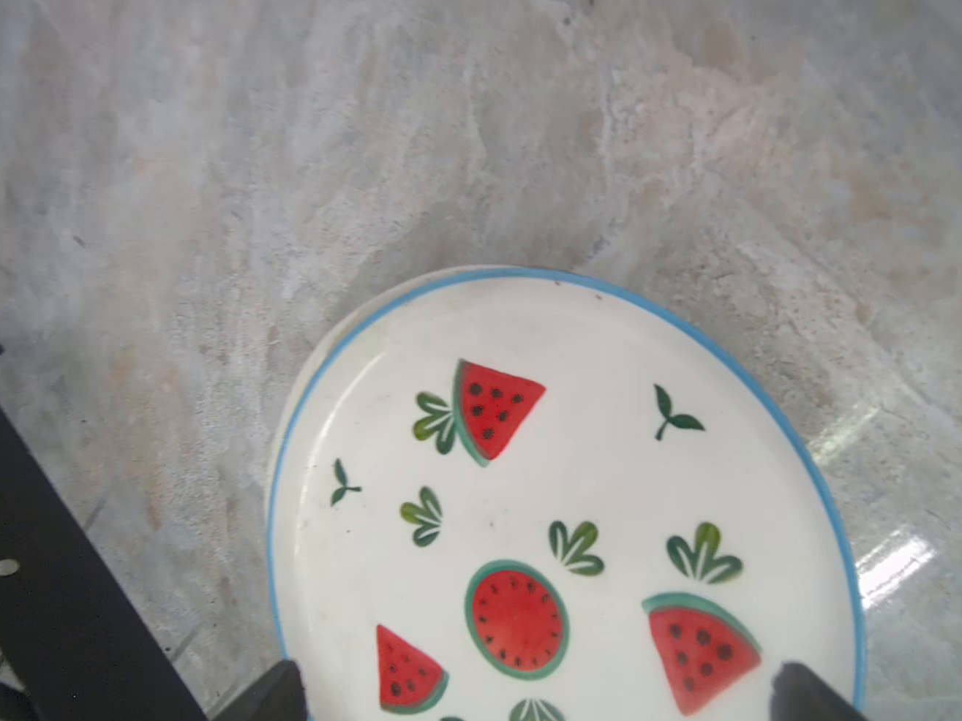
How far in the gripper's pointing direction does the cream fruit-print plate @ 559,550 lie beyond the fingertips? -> 0.069 metres
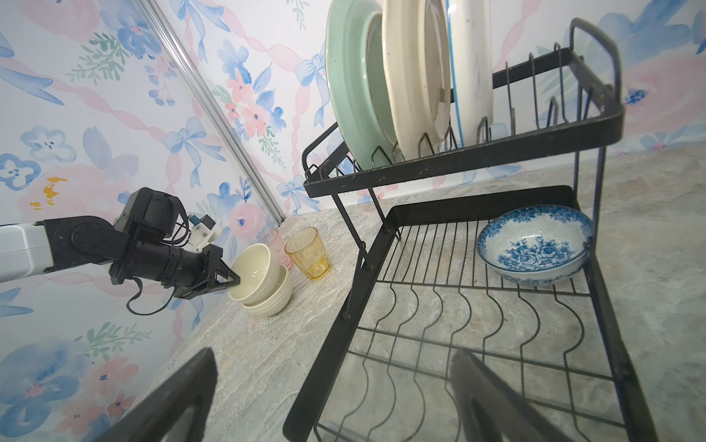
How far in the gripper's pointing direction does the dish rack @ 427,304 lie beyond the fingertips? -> 0.226 metres
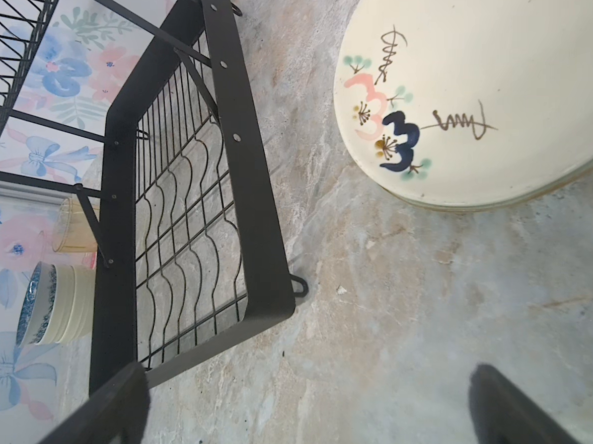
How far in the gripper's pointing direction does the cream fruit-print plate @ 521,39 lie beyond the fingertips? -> 0.152 metres
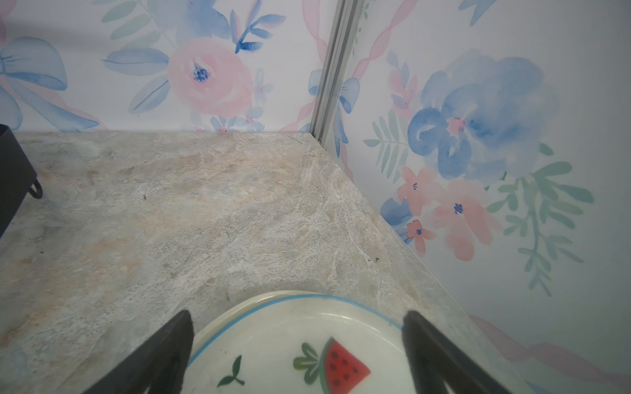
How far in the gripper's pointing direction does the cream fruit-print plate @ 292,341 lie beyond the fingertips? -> 0.041 metres
